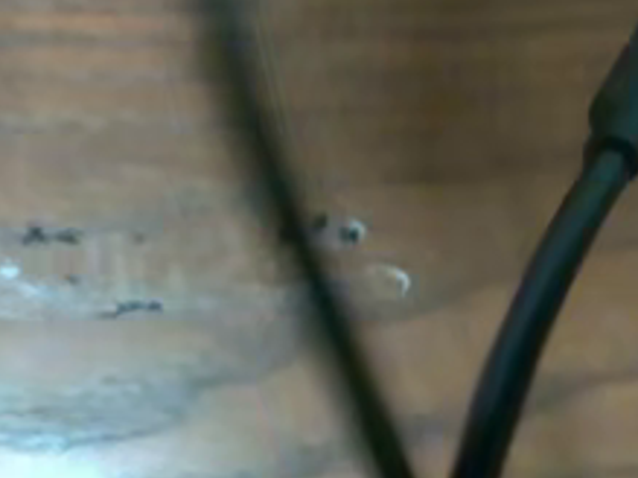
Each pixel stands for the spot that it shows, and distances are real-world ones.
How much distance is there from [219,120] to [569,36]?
6.5 centimetres

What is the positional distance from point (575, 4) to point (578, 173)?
31 mm

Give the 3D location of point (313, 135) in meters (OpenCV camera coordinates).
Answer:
(0.000, -0.018, 0.172)

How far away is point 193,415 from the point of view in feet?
0.577

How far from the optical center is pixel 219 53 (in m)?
0.171

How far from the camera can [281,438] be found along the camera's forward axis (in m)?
0.177

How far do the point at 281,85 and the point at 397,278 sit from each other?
40 millimetres

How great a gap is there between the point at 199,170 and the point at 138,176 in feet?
0.035

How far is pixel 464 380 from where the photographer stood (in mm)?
176

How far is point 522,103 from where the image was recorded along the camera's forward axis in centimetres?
17.2

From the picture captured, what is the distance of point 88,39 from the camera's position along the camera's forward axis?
17.0 cm

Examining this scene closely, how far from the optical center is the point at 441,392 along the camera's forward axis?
0.579 feet

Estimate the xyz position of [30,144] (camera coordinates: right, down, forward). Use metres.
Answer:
(-0.049, -0.016, 0.171)

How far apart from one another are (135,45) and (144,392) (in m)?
0.061

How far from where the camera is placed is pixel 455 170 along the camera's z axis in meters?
0.173

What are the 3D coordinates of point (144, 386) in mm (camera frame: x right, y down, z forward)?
(-31, 27, 175)

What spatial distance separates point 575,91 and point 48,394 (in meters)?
0.110

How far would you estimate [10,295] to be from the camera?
173 mm
